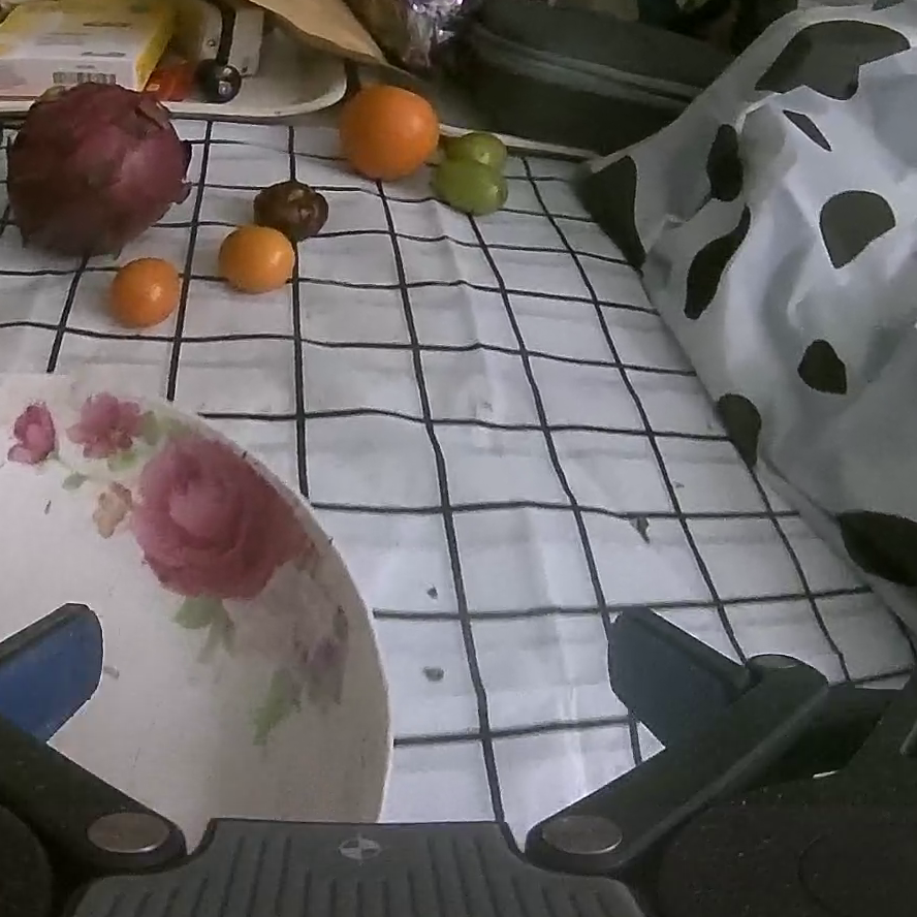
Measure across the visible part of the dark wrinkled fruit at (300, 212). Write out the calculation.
Actual size ≈ 3.4 cm
Edge pixels: (259, 192), (324, 225)
Apparent size = √((324 - 259)² + (225 - 192)²) = 73 px
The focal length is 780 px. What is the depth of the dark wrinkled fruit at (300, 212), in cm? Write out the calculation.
Distance = focal length × actual size / apparent size = 780 × 3.4 / 73 = 36.3 cm
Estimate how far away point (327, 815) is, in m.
0.162
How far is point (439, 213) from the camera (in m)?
0.383
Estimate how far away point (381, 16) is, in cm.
44.3
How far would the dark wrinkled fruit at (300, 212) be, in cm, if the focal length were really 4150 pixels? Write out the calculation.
Distance = focal length × actual size / apparent size = 4150 × 3.4 / 73 = 193.3 cm
